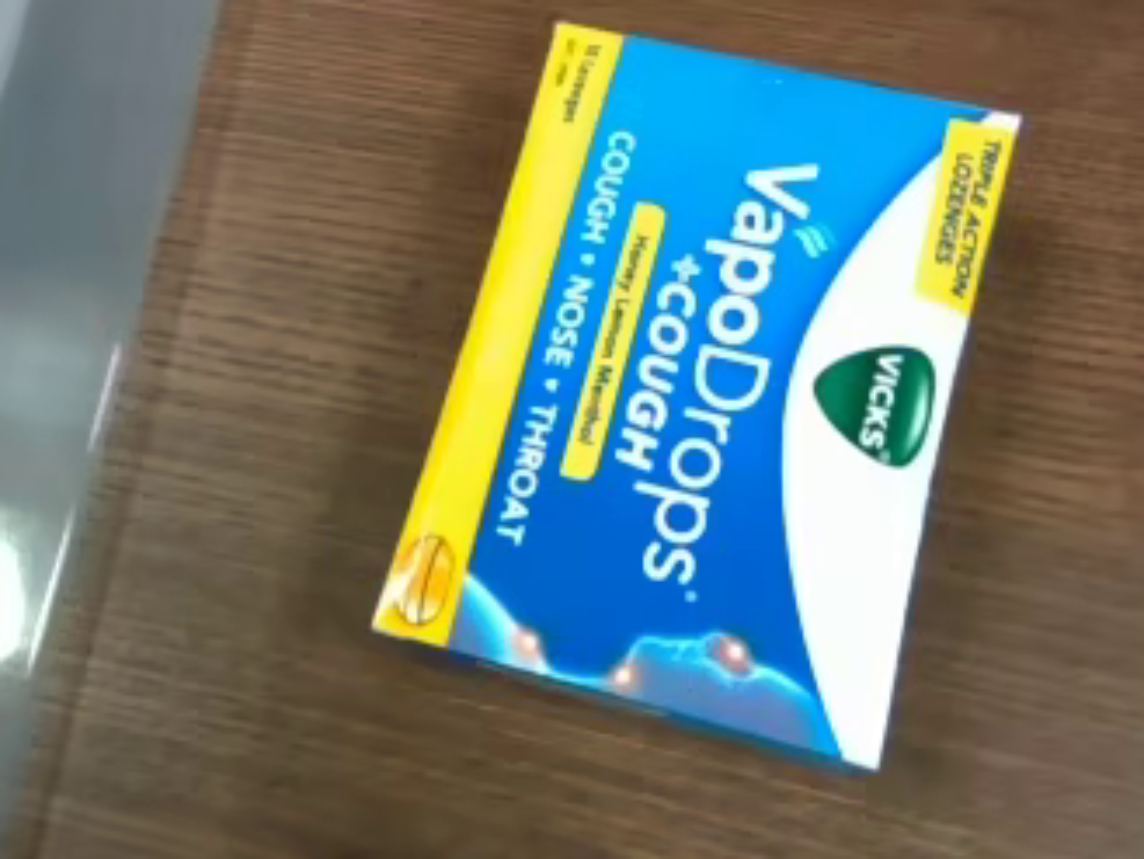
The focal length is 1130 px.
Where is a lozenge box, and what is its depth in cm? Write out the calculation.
Pixel: (665, 516)
Endpoints: (625, 697), (782, 69)
Size in the image = √((782 − 625)² + (697 − 69)²) = 647 px
Physical size ≈ 10.8 cm
Depth = focal length × physical size / size in the image = 1130 × 10.8 / 647 = 18.9 cm
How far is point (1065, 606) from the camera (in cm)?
19.8
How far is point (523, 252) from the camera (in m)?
0.185
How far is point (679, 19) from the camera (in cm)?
22.5
